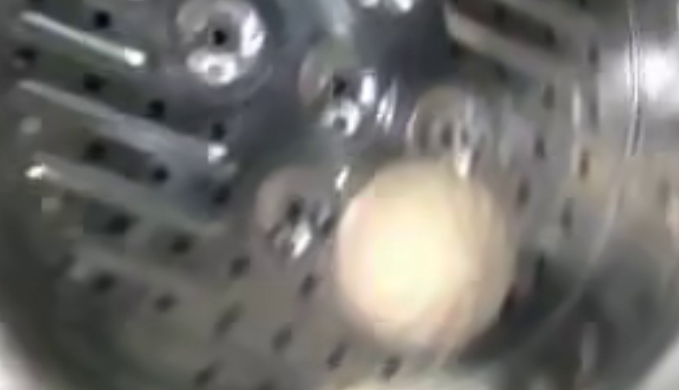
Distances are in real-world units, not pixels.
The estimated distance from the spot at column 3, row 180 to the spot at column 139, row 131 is 5.4 centimeters.
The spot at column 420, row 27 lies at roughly 36.5 centimeters from the camera.
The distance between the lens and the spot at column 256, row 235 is 35.2 centimeters.
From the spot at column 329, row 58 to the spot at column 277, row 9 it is 2.9 centimeters.
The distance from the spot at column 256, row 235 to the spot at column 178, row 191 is 3.6 centimeters.
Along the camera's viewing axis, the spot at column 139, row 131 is 33.9 centimeters out.
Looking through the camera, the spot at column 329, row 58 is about 35.7 centimeters away.
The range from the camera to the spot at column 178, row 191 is 34.5 centimeters.
